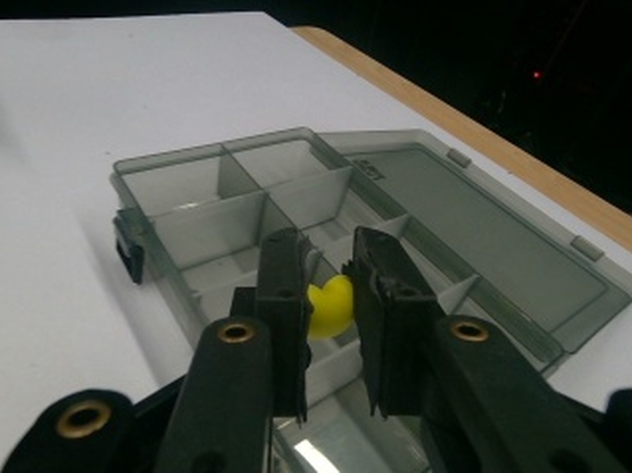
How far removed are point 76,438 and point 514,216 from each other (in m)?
0.33

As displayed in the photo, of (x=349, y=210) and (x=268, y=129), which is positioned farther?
(x=268, y=129)

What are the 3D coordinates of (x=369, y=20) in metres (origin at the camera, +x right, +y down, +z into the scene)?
(0.173, -0.705, 1.413)

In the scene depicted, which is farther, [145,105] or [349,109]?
[349,109]

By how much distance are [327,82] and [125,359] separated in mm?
358

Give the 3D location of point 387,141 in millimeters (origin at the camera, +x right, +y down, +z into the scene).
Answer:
(57, -77, 353)

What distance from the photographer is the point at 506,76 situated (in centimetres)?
162.8

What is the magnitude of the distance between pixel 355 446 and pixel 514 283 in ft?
0.50

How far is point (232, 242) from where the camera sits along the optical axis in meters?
0.24

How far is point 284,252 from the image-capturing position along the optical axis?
0.09m

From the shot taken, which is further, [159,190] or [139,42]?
[139,42]

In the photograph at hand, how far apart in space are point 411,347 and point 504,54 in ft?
5.29

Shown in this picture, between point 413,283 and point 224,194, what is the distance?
205mm

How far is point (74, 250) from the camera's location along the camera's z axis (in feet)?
0.74

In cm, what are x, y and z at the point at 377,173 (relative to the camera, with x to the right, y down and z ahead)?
(4.4, -4.6, 31.5)

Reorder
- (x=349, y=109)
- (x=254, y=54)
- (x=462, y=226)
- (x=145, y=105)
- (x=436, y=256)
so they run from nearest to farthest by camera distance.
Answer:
(x=436, y=256) < (x=462, y=226) < (x=145, y=105) < (x=349, y=109) < (x=254, y=54)

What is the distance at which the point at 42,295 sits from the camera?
0.20m

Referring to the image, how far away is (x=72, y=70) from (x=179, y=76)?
0.09 metres

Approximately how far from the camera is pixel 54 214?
9.43 inches

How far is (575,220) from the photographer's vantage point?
1.151 feet

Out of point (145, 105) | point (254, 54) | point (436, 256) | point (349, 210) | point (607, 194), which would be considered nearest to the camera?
point (436, 256)

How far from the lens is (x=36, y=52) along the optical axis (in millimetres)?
374

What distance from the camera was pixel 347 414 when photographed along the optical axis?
0.19 m
